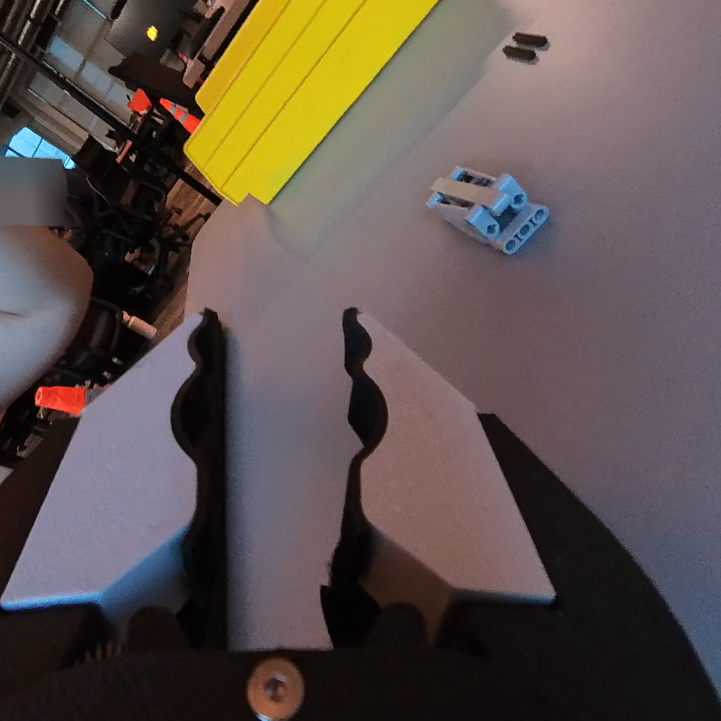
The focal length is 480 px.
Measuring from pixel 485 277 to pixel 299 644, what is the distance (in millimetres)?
176

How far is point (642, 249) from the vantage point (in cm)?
18.2

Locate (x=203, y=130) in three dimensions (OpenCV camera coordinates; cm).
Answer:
(-14.9, -21.2, 42.3)

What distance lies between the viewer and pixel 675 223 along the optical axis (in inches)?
7.04

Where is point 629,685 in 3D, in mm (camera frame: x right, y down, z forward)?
(29, 36, 60)

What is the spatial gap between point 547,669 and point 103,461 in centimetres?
6.9

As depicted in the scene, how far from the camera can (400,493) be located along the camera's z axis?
7.9 centimetres

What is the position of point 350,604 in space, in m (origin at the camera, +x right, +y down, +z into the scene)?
(-0.006, 0.095, 0.191)

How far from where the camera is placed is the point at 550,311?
7.69 inches

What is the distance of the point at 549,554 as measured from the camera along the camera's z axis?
0.241ft

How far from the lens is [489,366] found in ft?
0.663

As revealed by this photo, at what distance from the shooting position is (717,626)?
12.4 cm

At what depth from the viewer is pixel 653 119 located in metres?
0.206

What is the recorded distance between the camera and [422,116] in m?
0.344

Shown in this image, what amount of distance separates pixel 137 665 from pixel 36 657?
0.014 meters
